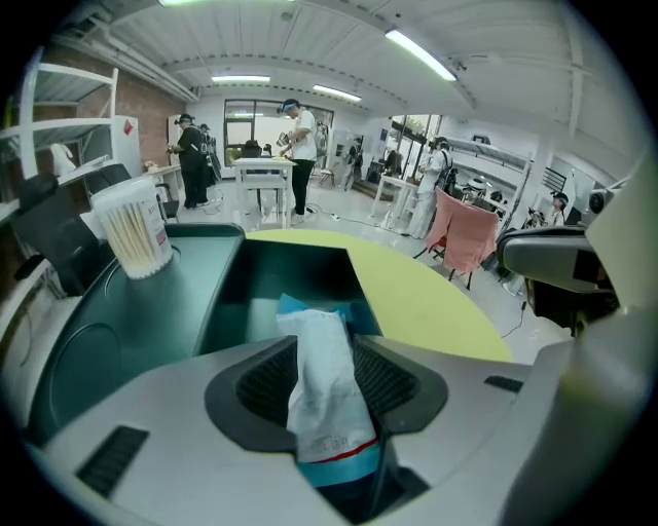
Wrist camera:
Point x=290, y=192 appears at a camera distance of 1.64 meters.
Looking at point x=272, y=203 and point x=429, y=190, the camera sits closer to point x=429, y=190.
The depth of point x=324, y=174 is 4.69 meters.
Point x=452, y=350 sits 0.16 meters from the camera.
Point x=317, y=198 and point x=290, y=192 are 1.89 meters apart.
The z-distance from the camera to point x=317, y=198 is 3.41 meters.
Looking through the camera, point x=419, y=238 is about 2.51 meters away.
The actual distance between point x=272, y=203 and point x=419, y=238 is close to 2.76 meters.
